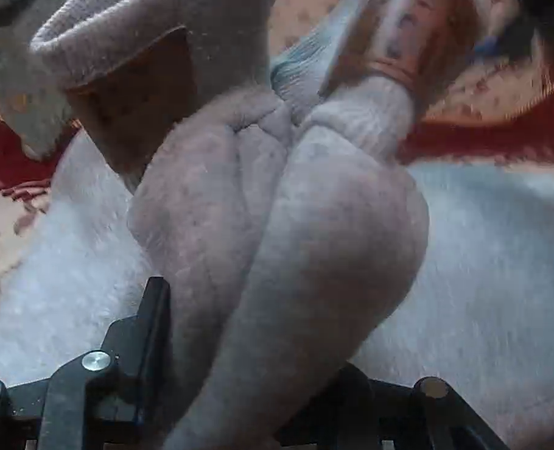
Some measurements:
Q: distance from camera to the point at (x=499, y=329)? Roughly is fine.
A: 18 cm
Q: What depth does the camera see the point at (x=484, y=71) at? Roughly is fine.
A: 49 cm
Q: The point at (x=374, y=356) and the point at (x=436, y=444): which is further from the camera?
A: the point at (x=374, y=356)
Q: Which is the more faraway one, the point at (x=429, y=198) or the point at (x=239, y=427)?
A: the point at (x=429, y=198)
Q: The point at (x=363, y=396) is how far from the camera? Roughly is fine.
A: 8 cm
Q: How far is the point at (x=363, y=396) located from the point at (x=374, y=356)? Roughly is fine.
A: 11 cm
